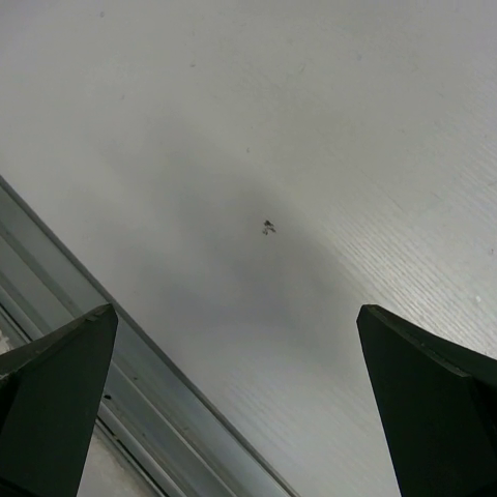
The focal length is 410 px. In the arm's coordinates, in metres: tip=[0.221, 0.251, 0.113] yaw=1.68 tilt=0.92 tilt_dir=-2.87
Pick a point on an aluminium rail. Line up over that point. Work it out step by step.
Aluminium rail: pixel (30, 238)
Where the gripper would land: (278, 297)
Gap right in the picture: about -0.195 m
Gap up in the picture: about 0.046 m
Picture right, in the arm's axes = (cos(yaw), sin(yaw)) = (cos(1.68), sin(1.68)) = (-0.109, 0.994)
Picture up, in the arm's axes = (-sin(yaw), cos(yaw)) = (-0.994, -0.109)
Move = gap right * picture right + gap up * picture up = -0.195 * (-0.109, 0.994) + 0.046 * (-0.994, -0.109) = (-0.024, -0.199) m
Goal = tip + move = (0.221, 0.251) + (-0.024, -0.199) = (0.197, 0.052) m
Length of the move = sqrt((-0.024)^2 + (-0.199)^2) = 0.200 m
Already lined up (within 0.02 m)? 0.200 >= 0.02, so no
